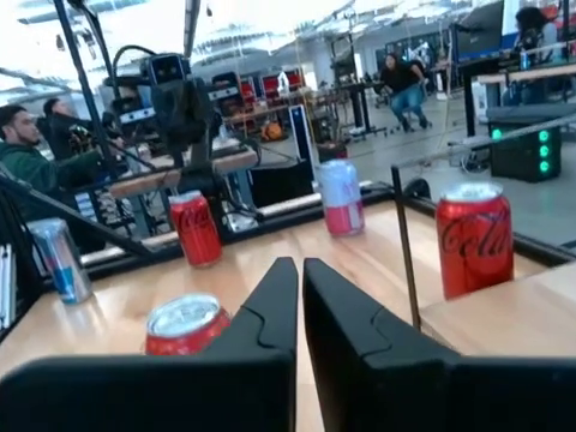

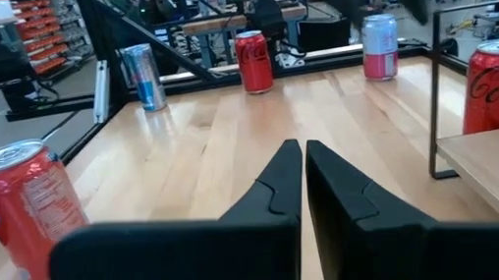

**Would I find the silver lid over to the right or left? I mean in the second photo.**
left

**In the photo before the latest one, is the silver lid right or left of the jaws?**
left

